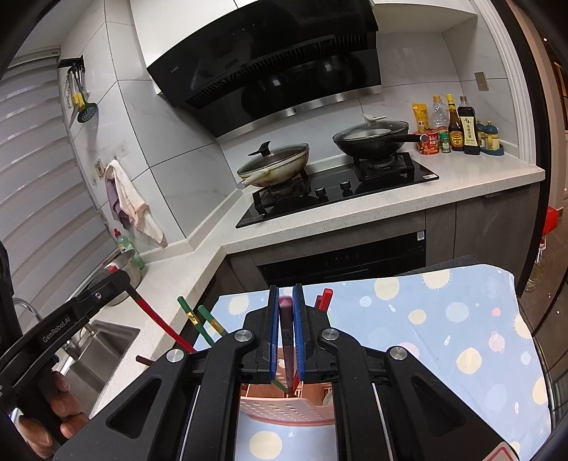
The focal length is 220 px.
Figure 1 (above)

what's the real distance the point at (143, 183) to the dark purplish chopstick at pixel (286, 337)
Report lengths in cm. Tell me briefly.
approx 79.8 centimetres
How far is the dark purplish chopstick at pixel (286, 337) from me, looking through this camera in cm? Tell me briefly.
About 11.2 centimetres.
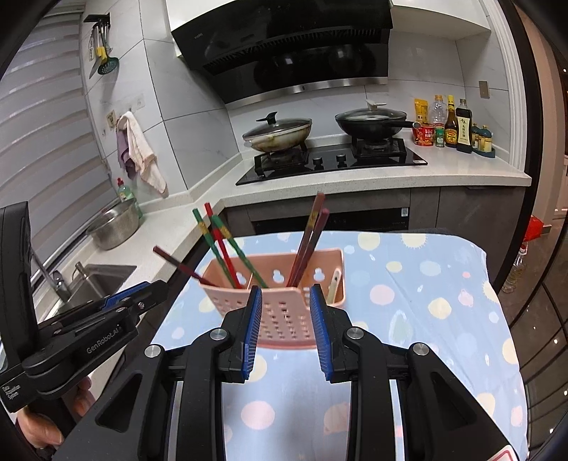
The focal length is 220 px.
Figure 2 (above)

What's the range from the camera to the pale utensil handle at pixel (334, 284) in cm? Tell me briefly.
Somewhere near 29.3 centimetres.
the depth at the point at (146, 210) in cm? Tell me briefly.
The point at (146, 210) sits about 87.9 centimetres away.
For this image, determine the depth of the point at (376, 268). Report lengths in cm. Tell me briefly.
I'd estimate 41.3 centimetres.
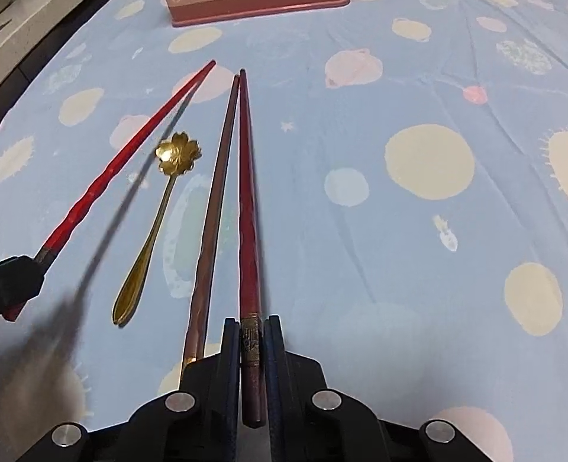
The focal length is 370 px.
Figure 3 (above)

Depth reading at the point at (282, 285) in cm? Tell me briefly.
Around 16.2 centimetres.
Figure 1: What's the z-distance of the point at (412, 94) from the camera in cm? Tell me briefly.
Estimated at 80.7 centimetres.
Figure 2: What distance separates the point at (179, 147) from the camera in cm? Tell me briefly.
Estimated at 74.1 centimetres.
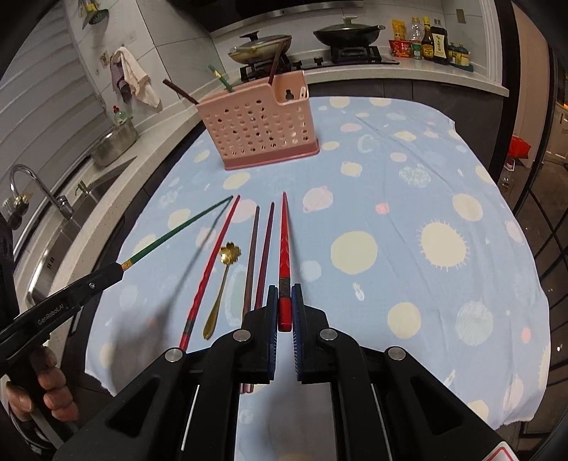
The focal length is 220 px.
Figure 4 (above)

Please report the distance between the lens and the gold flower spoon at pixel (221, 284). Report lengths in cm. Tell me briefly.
Roughly 24.5 centimetres from the viewpoint.
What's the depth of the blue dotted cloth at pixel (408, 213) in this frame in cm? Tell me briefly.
23.9 centimetres, roughly.
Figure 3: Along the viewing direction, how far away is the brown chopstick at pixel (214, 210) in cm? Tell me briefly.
The depth is 19.0 centimetres.
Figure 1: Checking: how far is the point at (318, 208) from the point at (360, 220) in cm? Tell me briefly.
Best guess: 15.4 centimetres.
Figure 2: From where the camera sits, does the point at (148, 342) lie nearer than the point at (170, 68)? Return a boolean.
True
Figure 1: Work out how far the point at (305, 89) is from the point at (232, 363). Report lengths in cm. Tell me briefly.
Just about 105.3 centimetres.
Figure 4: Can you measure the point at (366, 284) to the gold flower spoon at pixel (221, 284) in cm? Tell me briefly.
It comes to 15.9 centimetres.
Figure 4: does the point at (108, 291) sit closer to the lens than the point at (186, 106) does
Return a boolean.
True
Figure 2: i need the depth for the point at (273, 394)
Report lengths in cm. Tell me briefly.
Depth: 25.6 centimetres.
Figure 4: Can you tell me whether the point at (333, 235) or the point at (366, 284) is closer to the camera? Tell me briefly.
The point at (366, 284) is nearer the lens.
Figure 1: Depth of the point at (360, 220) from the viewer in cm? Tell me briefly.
About 60.4 centimetres from the camera.
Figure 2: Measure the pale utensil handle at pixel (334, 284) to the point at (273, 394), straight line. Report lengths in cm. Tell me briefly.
Around 18.2 centimetres, point to point.
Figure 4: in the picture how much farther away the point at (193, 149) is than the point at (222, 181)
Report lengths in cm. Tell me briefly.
15.9 centimetres more distance.
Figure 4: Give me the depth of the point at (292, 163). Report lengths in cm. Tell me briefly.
I'd estimate 36.0 centimetres.
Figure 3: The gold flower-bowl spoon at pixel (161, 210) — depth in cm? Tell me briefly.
The camera is 19.6 centimetres from the gold flower-bowl spoon at pixel (161, 210).
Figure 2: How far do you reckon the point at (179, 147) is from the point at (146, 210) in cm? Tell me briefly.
That's roughly 35.1 centimetres.
